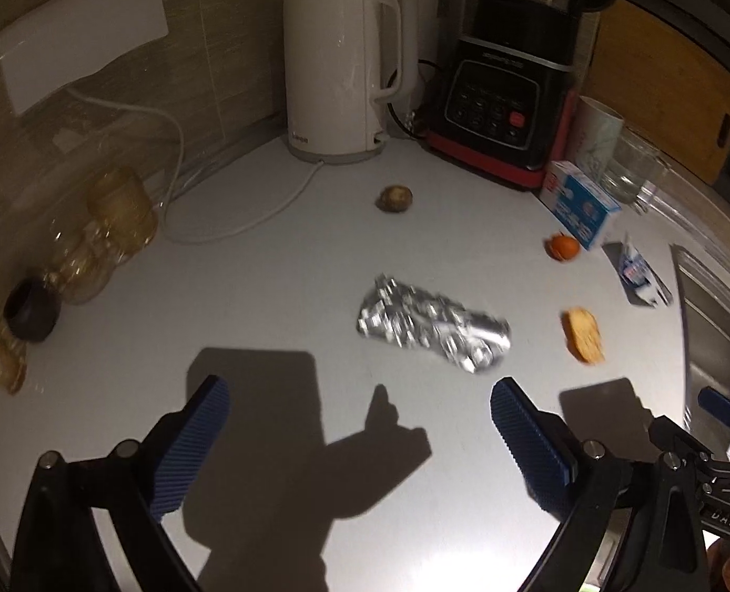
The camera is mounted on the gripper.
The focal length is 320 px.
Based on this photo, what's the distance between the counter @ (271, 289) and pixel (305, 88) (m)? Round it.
Around 0.26 metres.
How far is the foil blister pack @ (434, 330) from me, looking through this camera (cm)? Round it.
Around 25 centimetres.
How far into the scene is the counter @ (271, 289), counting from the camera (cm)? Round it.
Around 29 centimetres.
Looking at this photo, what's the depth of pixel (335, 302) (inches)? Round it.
Around 11 inches.
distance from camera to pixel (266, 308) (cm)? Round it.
Around 27 centimetres.
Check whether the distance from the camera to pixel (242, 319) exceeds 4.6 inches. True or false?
True.
